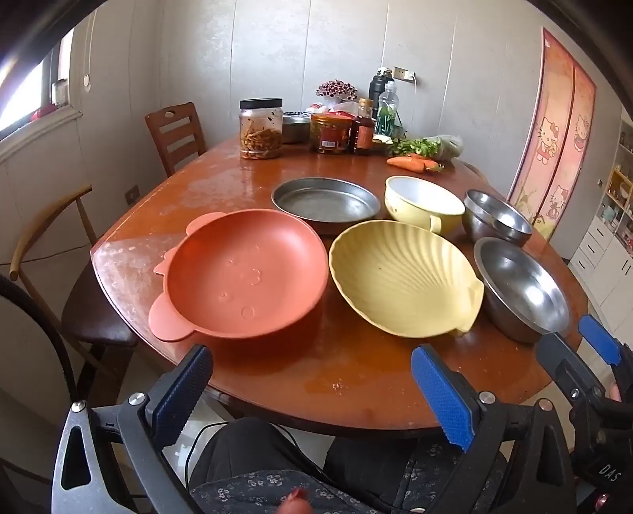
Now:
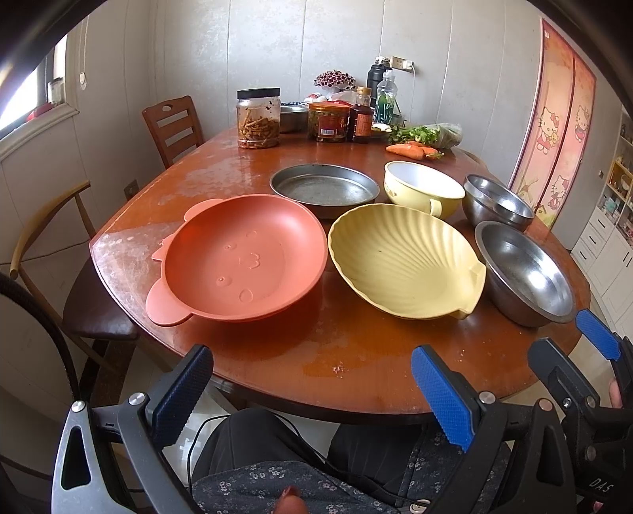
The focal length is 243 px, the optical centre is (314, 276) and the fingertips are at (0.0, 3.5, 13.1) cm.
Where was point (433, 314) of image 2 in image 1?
[430, 333]
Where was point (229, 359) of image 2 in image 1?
[230, 375]
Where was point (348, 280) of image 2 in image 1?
[348, 299]
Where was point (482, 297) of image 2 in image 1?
[480, 314]
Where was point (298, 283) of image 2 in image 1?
[300, 302]
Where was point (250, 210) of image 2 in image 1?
[252, 225]
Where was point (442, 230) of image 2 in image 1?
[441, 247]
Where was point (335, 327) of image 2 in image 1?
[335, 345]
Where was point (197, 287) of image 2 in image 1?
[199, 303]
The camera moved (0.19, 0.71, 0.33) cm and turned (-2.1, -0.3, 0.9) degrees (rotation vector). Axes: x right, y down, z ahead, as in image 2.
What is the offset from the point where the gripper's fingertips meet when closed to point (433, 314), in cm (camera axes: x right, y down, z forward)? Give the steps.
Same point in image 1: (430, 333)
Lens distortion: too large to triangulate
Depth by eye ≈ 14.5 cm
Right of the camera ≈ 7.8 cm
Down from the camera ≈ 2.5 cm
From the fingertips = (right, down, depth) - fingertips = (7.8, 2.5, 14.5) - (0.0, 3.5, 13.1) = (7.8, -1.0, 1.4) cm
Between the fingers? no
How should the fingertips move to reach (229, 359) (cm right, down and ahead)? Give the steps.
Same point in image 1: (230, 375)
Lens distortion: too large to triangulate
Depth by eye ≈ 14.6 cm
Right of the camera ≈ -5.5 cm
Down from the camera ≈ 5.5 cm
From the fingertips = (right, down, depth) - fingertips = (-5.5, 5.5, 14.6) - (0.0, 3.5, 13.1) = (-5.5, 2.0, 1.5) cm
Between the fingers? no
